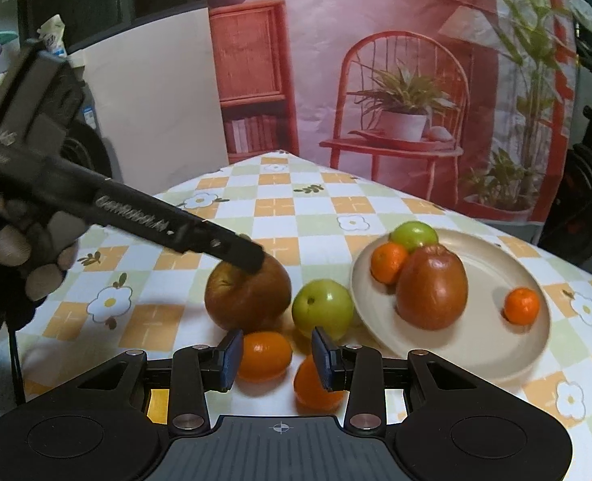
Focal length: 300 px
(1) In terms of distance to the camera, which is greater: the spot at 498,242 or the spot at 369,326?
Solution: spot at 498,242
(2) Estimate the distance between the camera and the spot at 43,220. Measure in mm. Digits only.
Solution: 131
(3) Compute the depth of the spot at 469,204 in camera coordinates. Measure in mm. Digits only.
Solution: 925
(4) I want to know how far the spot at 287,369 is from the camera. Measure in mm. Digits only.
Solution: 204
(5) depth from camera for the spot at 463,301
Measure in mm. Digits only.
Solution: 196
(6) Give me the range from the camera to the spot at 360,286. Measure in mm. Digits only.
Solution: 254
(7) distance the spot at 43,220 and the spot at 369,326
Measure in mm. Digits only.
Solution: 226
(8) How far off is the spot at 360,286 from the spot at 463,301? Measure in mm. Digits only.
Solution: 91
